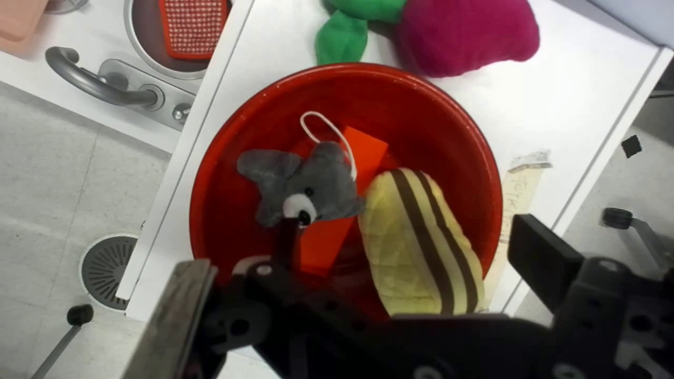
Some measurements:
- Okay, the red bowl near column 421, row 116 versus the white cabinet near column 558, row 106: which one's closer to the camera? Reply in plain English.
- Comparing the red bowl near column 421, row 116 and the white cabinet near column 558, row 106, the smaller distance from the camera belongs to the red bowl.
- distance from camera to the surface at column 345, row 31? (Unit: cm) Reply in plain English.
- Seen from the camera, the surface at column 345, row 31 lies at a depth of 21 cm.
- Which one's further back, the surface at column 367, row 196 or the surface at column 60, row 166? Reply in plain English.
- Measured from the camera, the farther of the surface at column 367, row 196 and the surface at column 60, row 166 is the surface at column 60, row 166.
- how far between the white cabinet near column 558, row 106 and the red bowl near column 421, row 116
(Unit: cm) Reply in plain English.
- The white cabinet near column 558, row 106 and the red bowl near column 421, row 116 are 11 cm apart.
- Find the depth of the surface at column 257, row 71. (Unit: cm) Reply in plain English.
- The surface at column 257, row 71 sits 22 cm from the camera.
